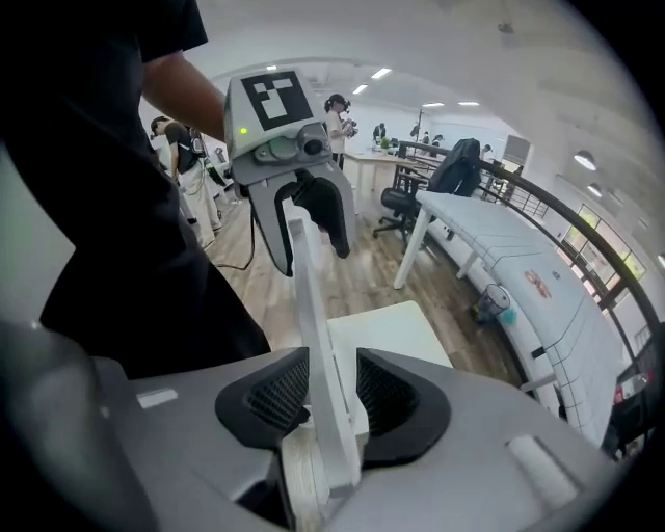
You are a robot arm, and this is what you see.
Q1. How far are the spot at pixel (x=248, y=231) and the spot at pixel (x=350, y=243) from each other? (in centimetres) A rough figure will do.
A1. 198 cm

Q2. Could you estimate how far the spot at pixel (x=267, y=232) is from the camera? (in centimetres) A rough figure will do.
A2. 13 cm

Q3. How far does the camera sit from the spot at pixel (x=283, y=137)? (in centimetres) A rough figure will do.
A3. 11 cm

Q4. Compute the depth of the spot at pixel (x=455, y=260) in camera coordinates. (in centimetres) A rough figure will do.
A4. 134 cm

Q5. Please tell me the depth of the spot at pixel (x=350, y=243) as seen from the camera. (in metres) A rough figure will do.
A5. 0.17 m

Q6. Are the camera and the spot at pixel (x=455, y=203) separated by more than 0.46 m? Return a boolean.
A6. True

